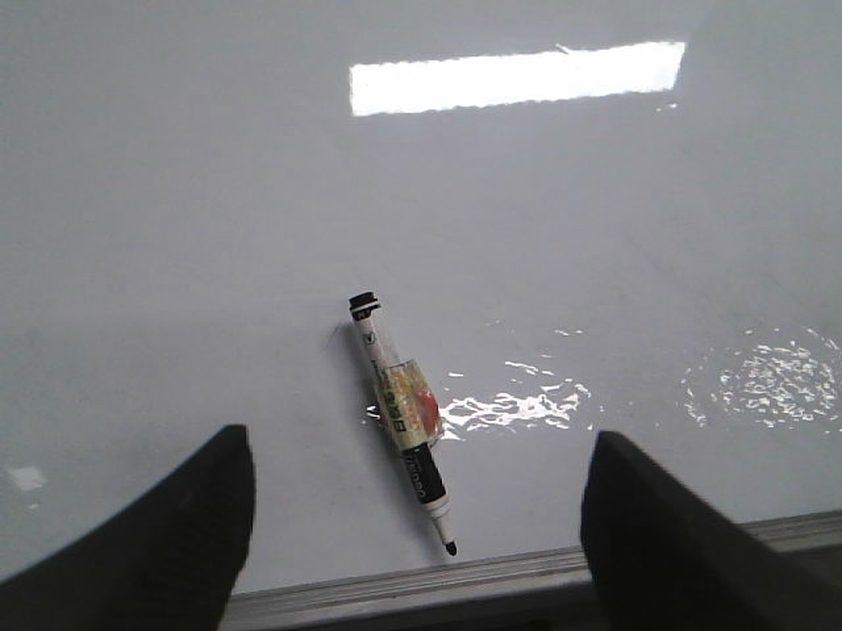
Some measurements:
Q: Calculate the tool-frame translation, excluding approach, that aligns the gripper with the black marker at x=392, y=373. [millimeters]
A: 11 mm to the left / 79 mm down
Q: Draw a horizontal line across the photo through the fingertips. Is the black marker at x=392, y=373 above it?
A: yes
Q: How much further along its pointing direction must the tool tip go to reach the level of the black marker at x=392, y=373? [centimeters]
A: approximately 18.7 cm
